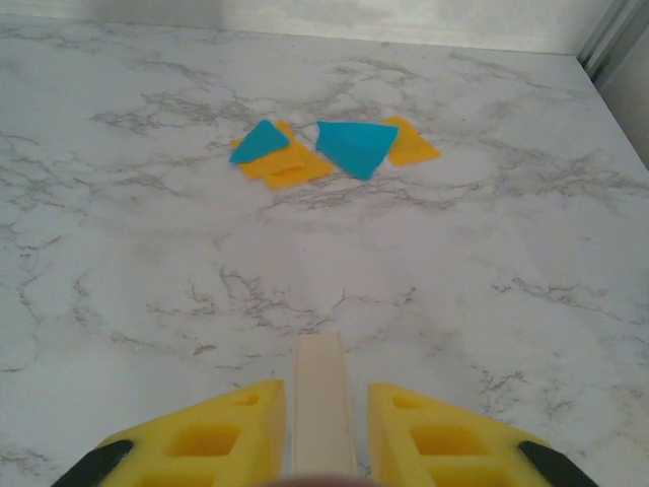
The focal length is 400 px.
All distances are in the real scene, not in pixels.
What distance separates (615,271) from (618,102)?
274 millimetres

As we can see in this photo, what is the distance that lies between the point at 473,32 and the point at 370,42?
127 mm

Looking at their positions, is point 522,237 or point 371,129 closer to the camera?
point 522,237

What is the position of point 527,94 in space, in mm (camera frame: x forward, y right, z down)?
(457, 235, -175)

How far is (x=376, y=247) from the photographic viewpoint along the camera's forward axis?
0.323m

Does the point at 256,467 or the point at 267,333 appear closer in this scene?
the point at 256,467

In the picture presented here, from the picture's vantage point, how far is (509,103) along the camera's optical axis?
17.48 inches

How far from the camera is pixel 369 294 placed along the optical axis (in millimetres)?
299

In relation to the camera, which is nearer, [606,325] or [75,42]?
[606,325]

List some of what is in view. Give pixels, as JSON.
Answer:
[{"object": "pale stick", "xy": [322, 391]}]

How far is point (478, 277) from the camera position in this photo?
0.315 meters

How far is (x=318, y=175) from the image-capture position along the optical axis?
36.0cm

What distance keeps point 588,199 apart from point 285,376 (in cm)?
32.4

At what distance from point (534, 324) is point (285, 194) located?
0.222 metres

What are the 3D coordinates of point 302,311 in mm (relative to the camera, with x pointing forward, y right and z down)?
(287, -15, 47)

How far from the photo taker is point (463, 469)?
0.186ft

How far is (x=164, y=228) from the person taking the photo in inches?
12.41

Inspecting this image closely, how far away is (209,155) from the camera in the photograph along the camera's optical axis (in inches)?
14.24
